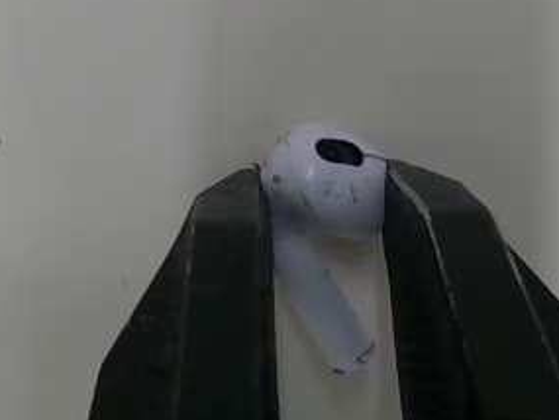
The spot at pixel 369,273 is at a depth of 98 millimetres.
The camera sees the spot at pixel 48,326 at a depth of 99 millimetres.
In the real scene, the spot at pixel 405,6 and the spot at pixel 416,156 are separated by 20 millimetres, point to point.
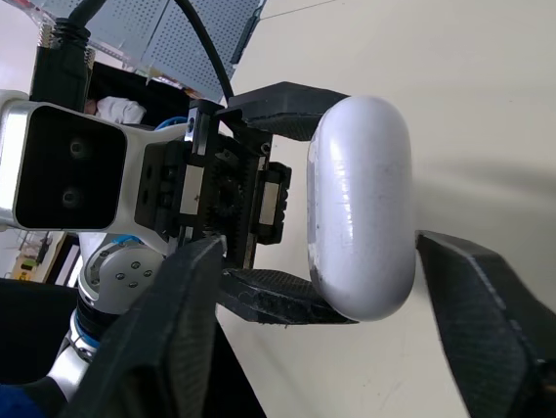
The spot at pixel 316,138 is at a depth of 97 millimetres.
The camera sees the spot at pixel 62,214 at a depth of 132 millimetres.
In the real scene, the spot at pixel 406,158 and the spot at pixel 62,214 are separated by 113 millimetres, point to point.
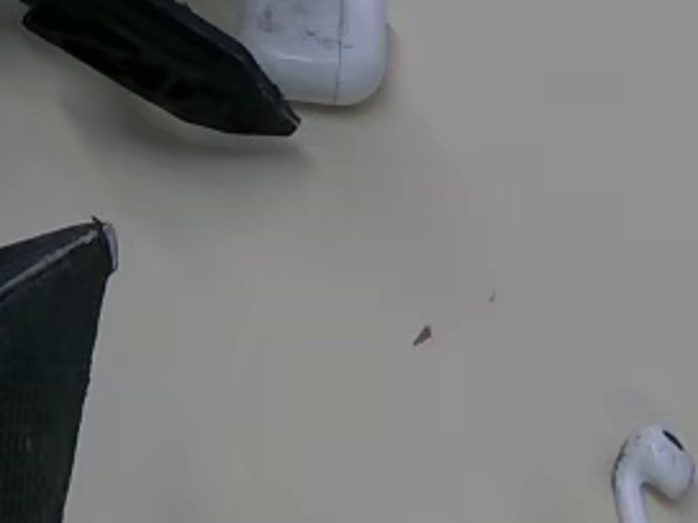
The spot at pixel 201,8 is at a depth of 309 millimetres.
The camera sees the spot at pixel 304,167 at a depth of 282 millimetres.
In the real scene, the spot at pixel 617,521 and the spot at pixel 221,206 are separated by 126 millimetres, point to point.
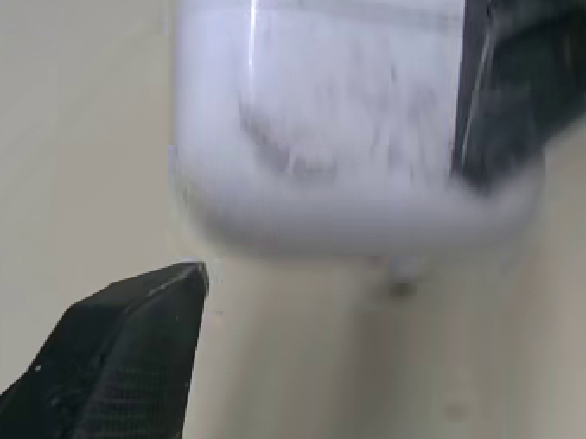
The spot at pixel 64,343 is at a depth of 74 millimetres.
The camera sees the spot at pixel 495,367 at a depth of 226 millimetres.
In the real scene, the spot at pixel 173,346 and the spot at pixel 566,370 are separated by 173 millimetres, point to point.
